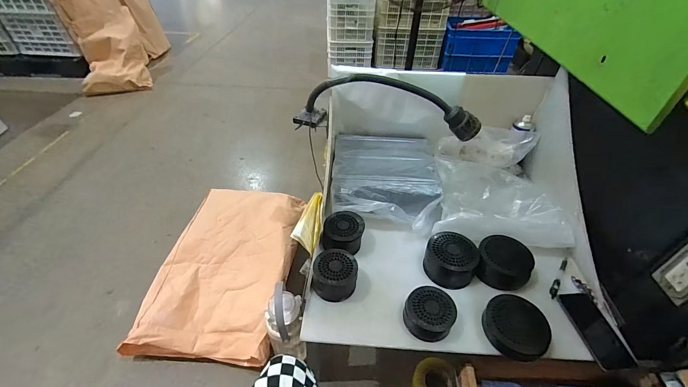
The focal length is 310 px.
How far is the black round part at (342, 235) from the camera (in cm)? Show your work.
Edges: (347, 210), (340, 249)
Physical size parallel to the image plane ≈ 10.3 cm
Apparent size = √((347 − 340)² + (249 − 210)²) = 40 px
Distance = focal length × physical size ÷ apparent size = 310 × 10.3 ÷ 40 = 79.8 cm
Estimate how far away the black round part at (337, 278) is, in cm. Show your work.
Edges: (334, 248), (334, 302)
Physical size parallel to the image plane ≈ 12.6 cm
Apparent size = 302 − 248 = 54 px
Distance = focal length × physical size ÷ apparent size = 310 × 12.6 ÷ 54 = 72.3 cm
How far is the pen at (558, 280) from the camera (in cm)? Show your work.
Edges: (565, 257), (551, 298)
Physical size parallel to the image plane ≈ 10.6 cm
Apparent size = √((565 − 551)² + (298 − 257)²) = 43 px
Distance = focal length × physical size ÷ apparent size = 310 × 10.6 ÷ 43 = 76.4 cm
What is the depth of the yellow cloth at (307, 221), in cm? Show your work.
Edges: (321, 193), (300, 244)
Physical size parallel to the image plane ≈ 13.7 cm
Apparent size = √((321 − 300)² + (244 − 193)²) = 55 px
Distance = focal length × physical size ÷ apparent size = 310 × 13.7 ÷ 55 = 77.2 cm
